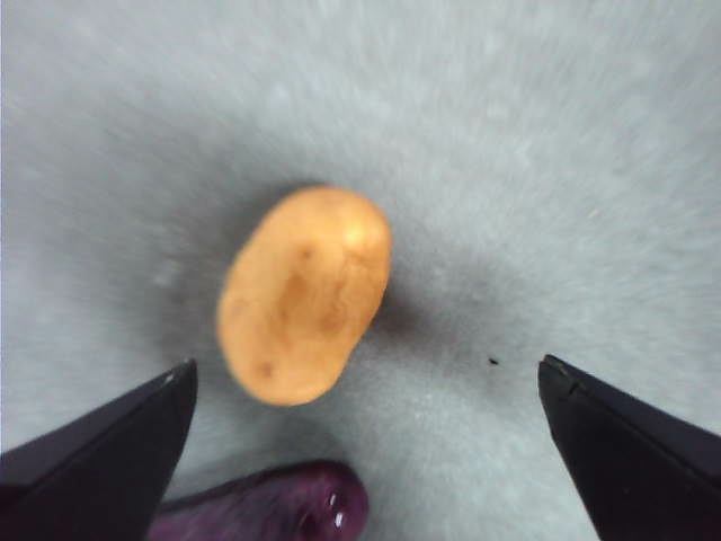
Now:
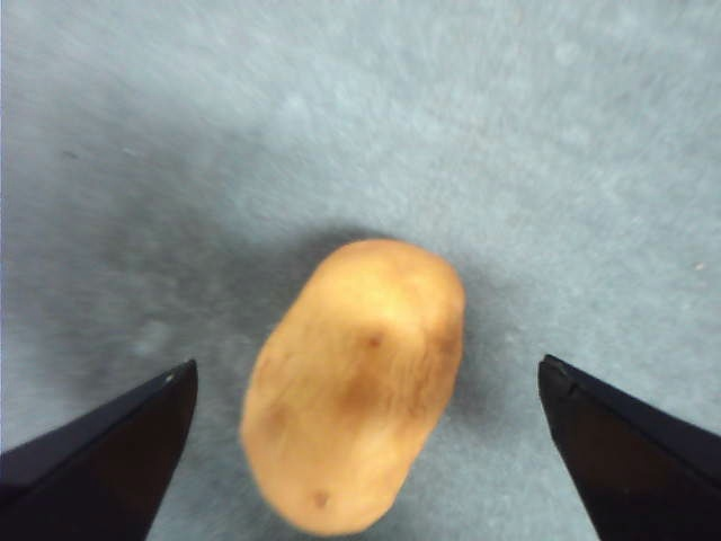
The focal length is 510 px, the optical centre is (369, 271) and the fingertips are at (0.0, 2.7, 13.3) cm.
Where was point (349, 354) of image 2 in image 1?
[287, 263]
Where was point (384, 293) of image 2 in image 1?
[316, 219]
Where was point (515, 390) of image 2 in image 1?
[440, 313]
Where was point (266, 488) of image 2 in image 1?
[229, 361]
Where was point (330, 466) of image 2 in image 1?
[272, 343]
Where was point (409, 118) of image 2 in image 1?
[368, 102]
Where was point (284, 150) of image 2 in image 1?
[272, 129]
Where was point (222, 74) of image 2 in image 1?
[227, 71]
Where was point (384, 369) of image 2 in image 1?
[311, 272]
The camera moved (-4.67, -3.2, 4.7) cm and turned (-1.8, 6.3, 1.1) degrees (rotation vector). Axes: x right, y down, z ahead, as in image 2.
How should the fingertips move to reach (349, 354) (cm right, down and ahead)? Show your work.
Match in image 1: (287, 263)
Lens distortion: small
Without the rotation = (287, 263) rotated by (1.8, -6.3, -1.1) degrees = (228, 249)
Parallax in x = 228 - 349 = -121 px
Pixels from centre = 228 - 369 = -141 px
Depth = (focal length · move right - pixels from centre · move ahead) / parallax = (510 · (-4.67) - (-141) · 4.7) / (-121) = (-2381.7 - (-662.7)) / (-121) = -1719 / (-121) = 14.2 cm
Right of the camera = (x - centre x) · depth / focal length = (349 - 369) · 14.2 / 510 = -0.6 cm
Down from the camera = (y - centre y) · depth / focal length = (354 - 271) · 14.2 / 510 = 2.3 cm
Offset = (right, down, depth) - fingertips = (-0.6, 2.3, 14.2) - (0.0, 2.7, 13.3) = (-0.6, -0.4, 0.9) cm
If I closed now, would that point be between the fingertips? maybe
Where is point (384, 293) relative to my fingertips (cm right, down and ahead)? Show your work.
Match in image 1: (316, 219)
Lens distortion: small
Without the rotation = (316, 219) rotated by (1.8, -6.3, -1.1) degrees = (257, 203)
Parallax in x = 257 - 384 = -127 px
Pixels from centre = 257 - 369 = -112 px
Depth = (focal length · move right - pixels from centre · move ahead) / parallax = (510 · (-4.67) - (-112) · 4.7) / (-127) = (-2381.7 - (-526.4)) / (-127) = -1855.3 / (-127) = 14.6 cm
Right of the camera = (x - centre x) · depth / focal length = (384 - 369) · 14.6 / 510 = 0.4 cm
Down from the camera = (y - centre y) · depth / focal length = (293 - 271) · 14.6 / 510 = 0.6 cm
Offset = (right, down, depth) - fingertips = (0.4, 0.6, 14.6) - (0.0, 2.7, 13.3) = (0.4, -2.1, 1.3) cm
If I closed now, would that point be between the fingertips? no
